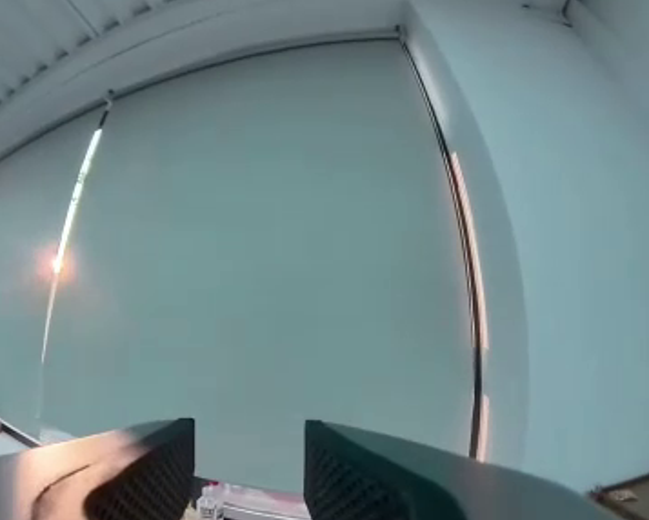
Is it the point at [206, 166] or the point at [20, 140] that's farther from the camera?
the point at [20, 140]
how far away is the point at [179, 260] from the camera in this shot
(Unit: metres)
0.924 m
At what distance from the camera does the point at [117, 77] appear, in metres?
1.262 m
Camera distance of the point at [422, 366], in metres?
0.804 m
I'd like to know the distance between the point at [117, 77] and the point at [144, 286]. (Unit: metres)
1.471 m
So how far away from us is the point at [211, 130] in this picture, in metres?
1.132 m
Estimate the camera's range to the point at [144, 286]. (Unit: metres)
0.895 m
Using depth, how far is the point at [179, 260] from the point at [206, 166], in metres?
0.430 m
